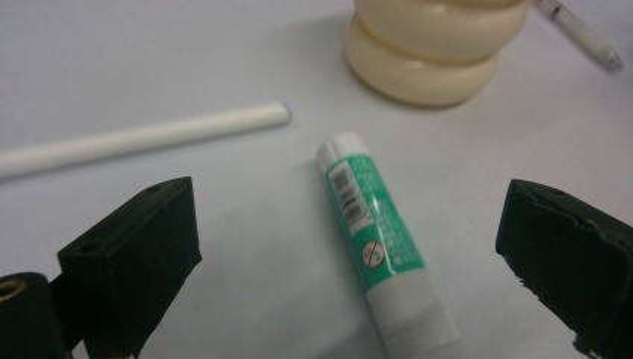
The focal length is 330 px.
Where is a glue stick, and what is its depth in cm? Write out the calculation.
Pixel: (381, 241)
Opposite edges: (353, 256), (409, 233)
Apparent size = sqrt((409 - 353)**2 + (256 - 233)**2) = 61 px
Actual size ~ 2.5 cm
Depth = focal length * actual size / apparent size = 330 * 2.5 / 61 = 13.5 cm
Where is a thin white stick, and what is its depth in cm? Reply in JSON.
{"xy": [141, 138], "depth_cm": 17.6}
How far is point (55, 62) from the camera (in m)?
0.21
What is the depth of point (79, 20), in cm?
24.0
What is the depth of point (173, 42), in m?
0.23
